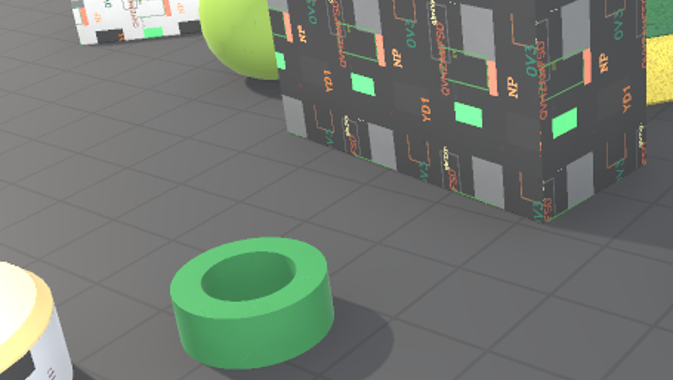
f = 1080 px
[request] Depth check: which is nearer the camera, the spot at pixel (129, 210) or the spot at pixel (77, 355)?
[reply] spot at pixel (77, 355)
[request] Quick one: how much further out is the box @ (141, 2) than the spot at pixel (512, 204)? (Unit: centimetres) Leave out the unit.
[reply] 26.3
[request] Seen from the camera, which is farther off, the spot at pixel (329, 354) or the spot at pixel (584, 219)?
[reply] spot at pixel (584, 219)
[request] Is the spot at pixel (595, 39) at less than 68 cm from the camera?
[reply] Yes.
[request] Determine the distance from the spot at pixel (77, 355) to the box @ (141, 2). (Unit: centimetres) Leave out the unit.
[reply] 35.8
[request] camera to the spot at pixel (542, 120) distance pls
(Unit: centimetres) Leave out the unit.
[reply] 38.6
[request] Distance from the spot at pixel (542, 120) to the spot at pixel (329, 354)? (Unit: centimetres) Leave out the unit.
[reply] 11.6
